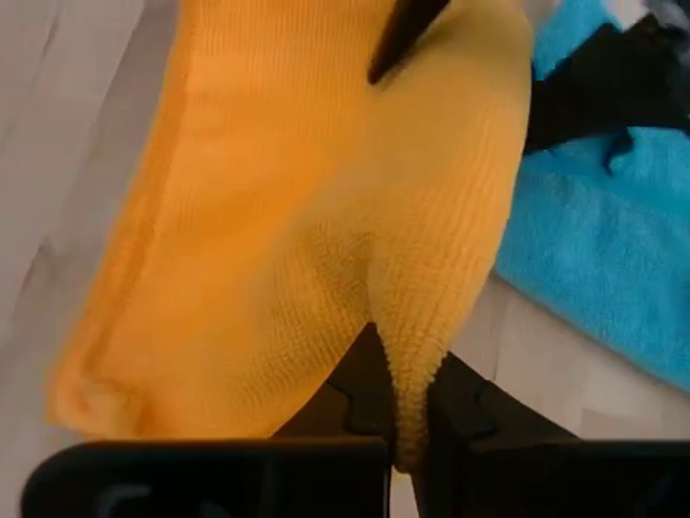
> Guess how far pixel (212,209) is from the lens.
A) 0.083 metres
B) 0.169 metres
B
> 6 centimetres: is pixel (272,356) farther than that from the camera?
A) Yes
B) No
A
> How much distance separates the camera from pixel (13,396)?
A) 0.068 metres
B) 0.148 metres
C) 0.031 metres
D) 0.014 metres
B
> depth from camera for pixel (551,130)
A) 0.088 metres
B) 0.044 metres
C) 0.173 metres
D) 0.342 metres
C
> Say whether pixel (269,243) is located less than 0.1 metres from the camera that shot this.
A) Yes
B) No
B
